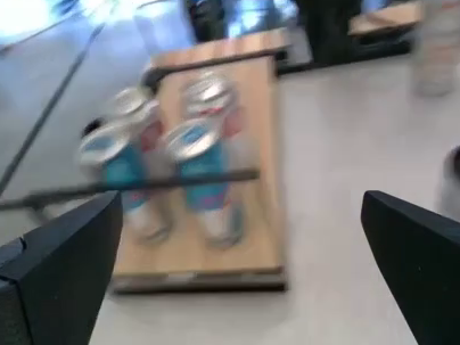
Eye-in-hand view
Q: would 370mm of forward travel leave the gripper short of the silver Diet Coke can near [211, 100]
Reply YES or NO.
A: NO
Q: What left-right shift would put the TCP in line with the silver Diet Coke can near [211, 100] in mm? Tell me briefly.
A: 8mm left, more or less.
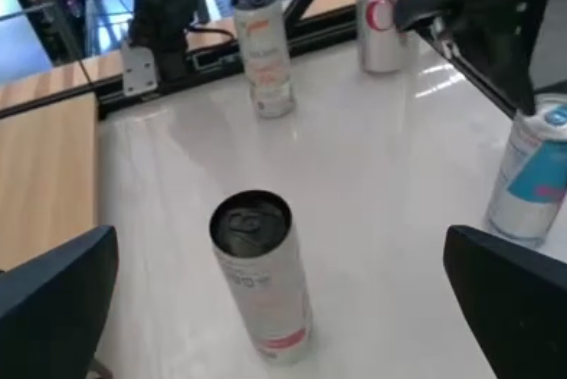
Q: would 450mm of forward travel leave the gripper short of the silver-and-blue canned beverage near [553, 134]
Reply YES or NO.
A: NO
Q: What left-right shift would put the TCP in line with the silver-and-blue canned beverage near [553, 134] in mm? Tell me briefly.
A: 216mm right, more or less.
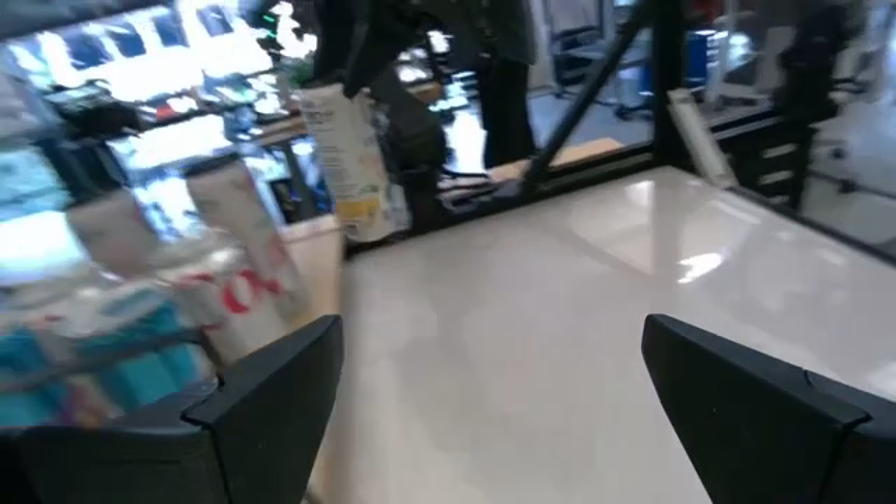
Q: would 500mm of forward travel leave the gripper short of the white can near [109, 226]
Reply YES or NO.
A: NO
Q: What left-right shift would put the TCP in line with the white can near [109, 226] in mm? Tell me briefly.
A: 292mm left, more or less.
